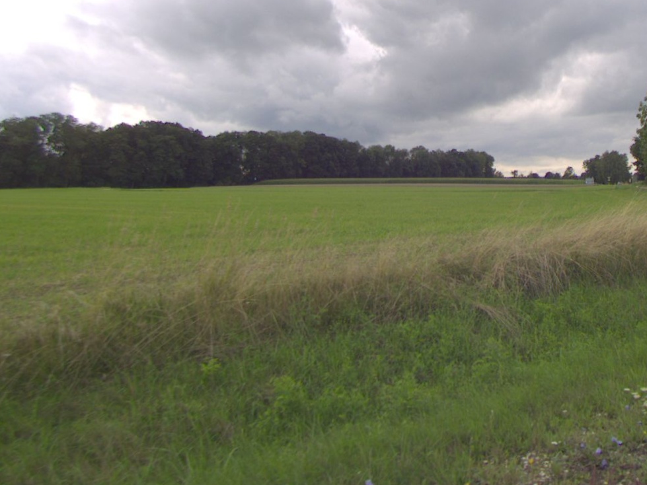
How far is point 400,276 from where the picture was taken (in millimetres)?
6974

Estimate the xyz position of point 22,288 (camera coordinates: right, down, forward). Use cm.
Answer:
(-349, 49, 851)

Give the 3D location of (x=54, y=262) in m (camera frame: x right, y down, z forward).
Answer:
(-4.14, 0.26, 11.16)

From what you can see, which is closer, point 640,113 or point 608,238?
point 608,238

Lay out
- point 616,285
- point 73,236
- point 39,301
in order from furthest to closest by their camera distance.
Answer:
point 73,236, point 616,285, point 39,301

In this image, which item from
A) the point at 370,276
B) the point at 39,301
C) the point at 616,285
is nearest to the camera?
the point at 370,276

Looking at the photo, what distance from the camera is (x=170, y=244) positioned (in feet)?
45.6

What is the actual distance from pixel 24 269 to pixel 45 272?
0.55 metres

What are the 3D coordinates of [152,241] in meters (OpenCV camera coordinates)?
(-3.56, -0.06, 14.84)

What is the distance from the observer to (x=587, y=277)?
7.93 metres

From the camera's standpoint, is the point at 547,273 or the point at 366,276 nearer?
the point at 366,276

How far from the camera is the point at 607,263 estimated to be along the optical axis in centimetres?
834

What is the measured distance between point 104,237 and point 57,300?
898 cm

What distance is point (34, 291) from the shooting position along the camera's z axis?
8.15 m

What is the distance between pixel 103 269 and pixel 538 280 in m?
6.33

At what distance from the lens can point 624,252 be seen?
8555mm

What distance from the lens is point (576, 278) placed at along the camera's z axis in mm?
7879

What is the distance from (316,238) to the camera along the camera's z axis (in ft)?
44.7

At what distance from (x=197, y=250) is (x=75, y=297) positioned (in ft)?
16.5

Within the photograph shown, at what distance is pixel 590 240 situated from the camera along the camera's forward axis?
795cm

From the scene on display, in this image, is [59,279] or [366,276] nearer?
[366,276]

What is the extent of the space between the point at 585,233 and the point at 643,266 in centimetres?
95

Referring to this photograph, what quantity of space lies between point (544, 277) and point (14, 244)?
11430mm
